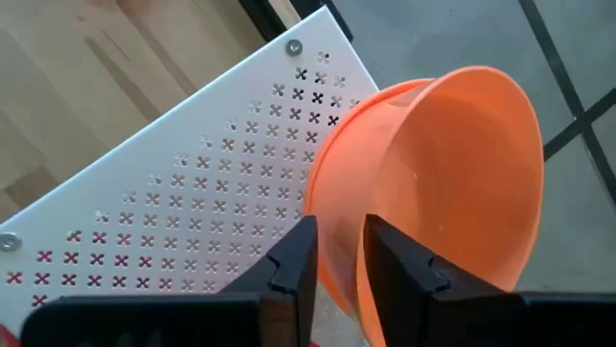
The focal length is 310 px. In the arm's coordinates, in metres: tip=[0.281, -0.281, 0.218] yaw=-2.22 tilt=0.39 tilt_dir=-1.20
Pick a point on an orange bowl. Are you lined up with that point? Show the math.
Orange bowl: pixel (434, 193)
Going straight down, the gripper lands at: (343, 227)
Error right in the image ≈ 0.071 m
Error up in the image ≈ 0.005 m
Image right, in the arm's axes = (cos(yaw), sin(yaw)) = (cos(-2.22), sin(-2.22)) = (-0.605, -0.797)
Image up, in the arm's axes = (-sin(yaw), cos(yaw)) = (0.797, -0.605)
Move = error right * image right + error up * image up = 0.071 * (-0.605, -0.797) + 0.005 * (0.797, -0.605) = (-0.039, -0.060) m
Target = tip + move = (0.281, -0.281) + (-0.039, -0.060) = (0.242, -0.341) m
Length of the move = sqrt((-0.039)^2 + (-0.060)^2) = 0.072 m
Lined up (within 0.02 m)? 0.072 >= 0.02, so no
